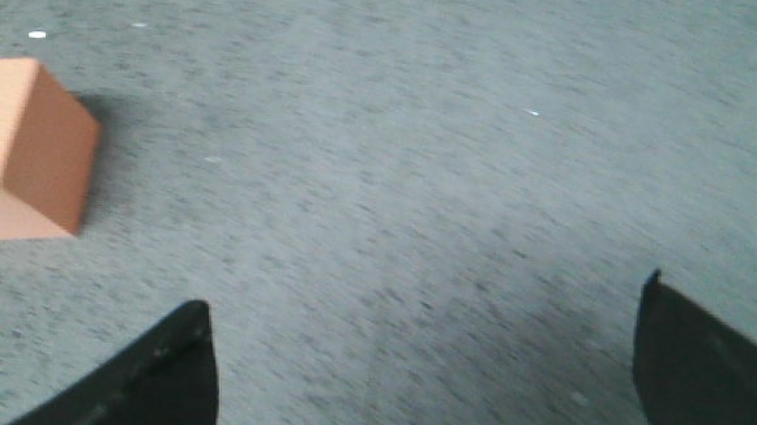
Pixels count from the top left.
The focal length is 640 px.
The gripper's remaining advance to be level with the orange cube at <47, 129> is 6 in.
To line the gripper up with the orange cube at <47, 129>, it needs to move 6 in left.
